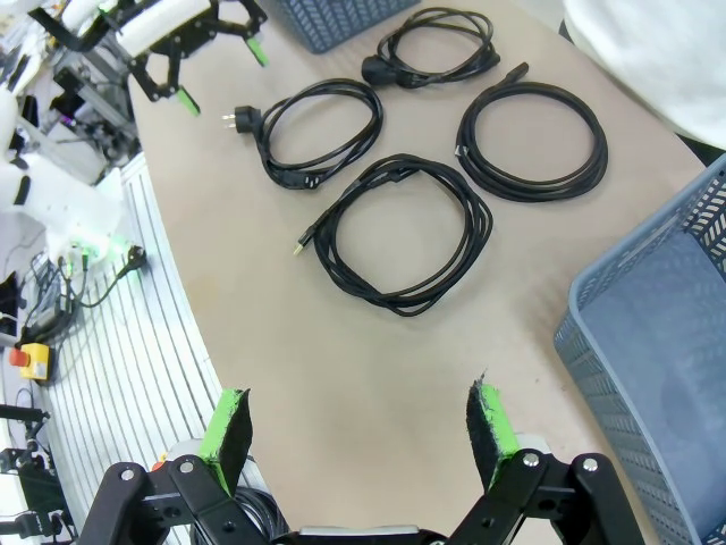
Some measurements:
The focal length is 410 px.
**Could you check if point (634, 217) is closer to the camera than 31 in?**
yes

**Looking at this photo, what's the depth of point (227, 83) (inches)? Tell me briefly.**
About 22.7 in.

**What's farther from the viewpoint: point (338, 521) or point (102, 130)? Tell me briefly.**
Point (102, 130).

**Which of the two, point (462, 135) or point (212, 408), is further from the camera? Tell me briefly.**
The more distant is point (212, 408).

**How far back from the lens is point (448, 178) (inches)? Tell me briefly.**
It's about 15.6 in away.

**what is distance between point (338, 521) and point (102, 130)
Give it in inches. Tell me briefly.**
It comes to 91.1 in.

